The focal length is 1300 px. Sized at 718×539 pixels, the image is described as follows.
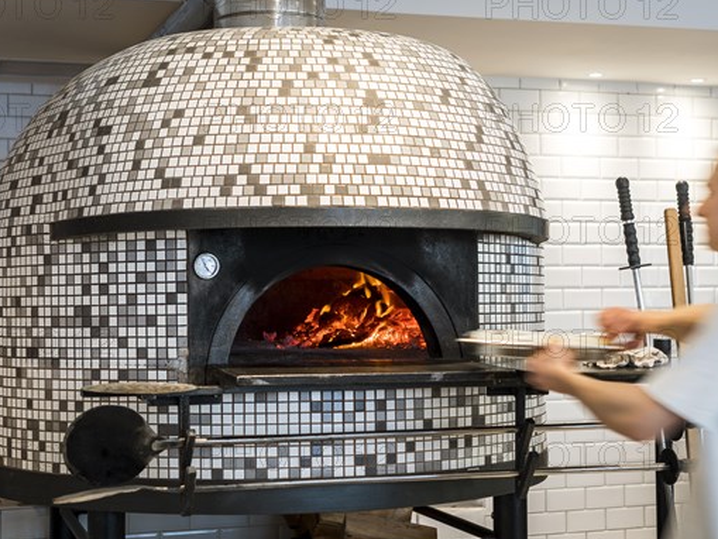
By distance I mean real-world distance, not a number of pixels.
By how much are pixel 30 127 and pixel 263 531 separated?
1.81m

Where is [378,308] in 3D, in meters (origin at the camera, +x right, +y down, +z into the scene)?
(0.05, 0.10, 3.37)

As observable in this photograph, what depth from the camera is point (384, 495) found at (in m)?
3.04

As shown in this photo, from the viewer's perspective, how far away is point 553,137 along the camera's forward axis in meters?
4.97

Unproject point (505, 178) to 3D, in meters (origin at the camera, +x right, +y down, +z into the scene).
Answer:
(0.37, -0.23, 3.29)

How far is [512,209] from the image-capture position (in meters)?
3.27

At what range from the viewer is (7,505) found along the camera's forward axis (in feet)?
13.5

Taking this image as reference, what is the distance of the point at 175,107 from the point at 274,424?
796 millimetres

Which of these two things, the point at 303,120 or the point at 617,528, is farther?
the point at 617,528

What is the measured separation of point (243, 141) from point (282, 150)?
96mm

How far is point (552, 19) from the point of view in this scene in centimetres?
401

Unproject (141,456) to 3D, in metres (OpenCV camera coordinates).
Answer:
(-0.45, 0.39, 2.69)

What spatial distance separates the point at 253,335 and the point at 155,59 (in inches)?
29.0

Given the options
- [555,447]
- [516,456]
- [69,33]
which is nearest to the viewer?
[516,456]

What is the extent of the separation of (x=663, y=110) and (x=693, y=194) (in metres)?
0.35

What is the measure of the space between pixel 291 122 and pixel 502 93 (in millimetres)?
2006

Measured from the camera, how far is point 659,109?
5.07 m

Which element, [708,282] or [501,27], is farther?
[708,282]

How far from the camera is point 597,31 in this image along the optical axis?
4175mm

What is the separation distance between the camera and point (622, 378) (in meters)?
2.85

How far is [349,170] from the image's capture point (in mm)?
3014

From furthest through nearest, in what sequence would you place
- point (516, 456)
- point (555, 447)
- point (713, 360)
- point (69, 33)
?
point (555, 447) > point (69, 33) > point (516, 456) > point (713, 360)

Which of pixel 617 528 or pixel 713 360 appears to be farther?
pixel 617 528
